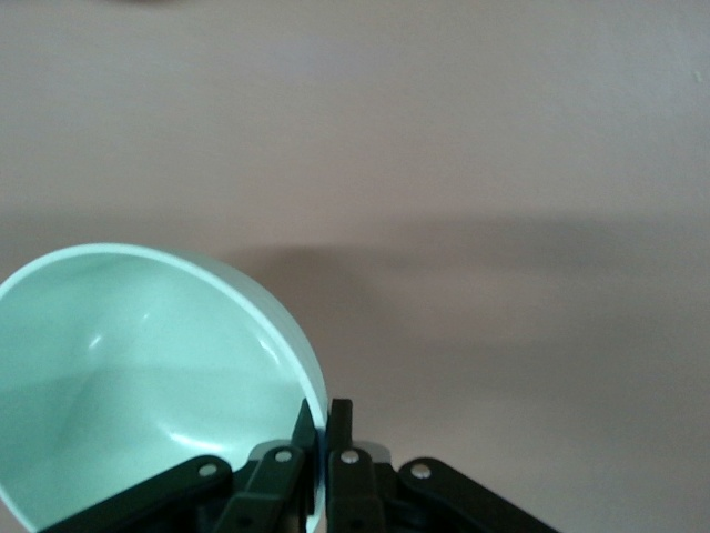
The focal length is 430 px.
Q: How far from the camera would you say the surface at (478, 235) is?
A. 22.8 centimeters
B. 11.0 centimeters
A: A. 22.8 centimeters
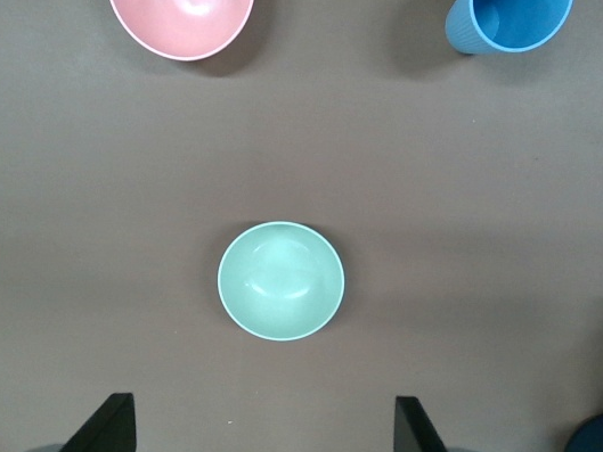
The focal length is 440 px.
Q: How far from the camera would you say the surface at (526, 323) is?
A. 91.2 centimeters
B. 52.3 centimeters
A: B. 52.3 centimeters
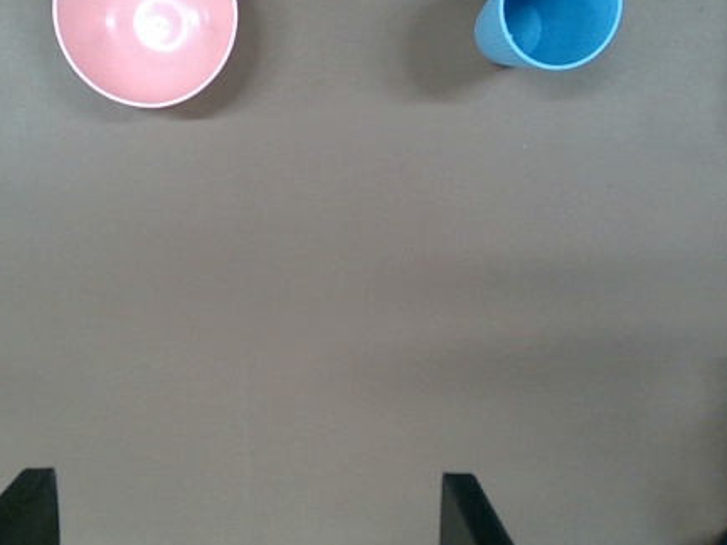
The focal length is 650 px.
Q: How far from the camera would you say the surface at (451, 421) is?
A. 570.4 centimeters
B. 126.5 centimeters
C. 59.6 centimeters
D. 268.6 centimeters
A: C. 59.6 centimeters
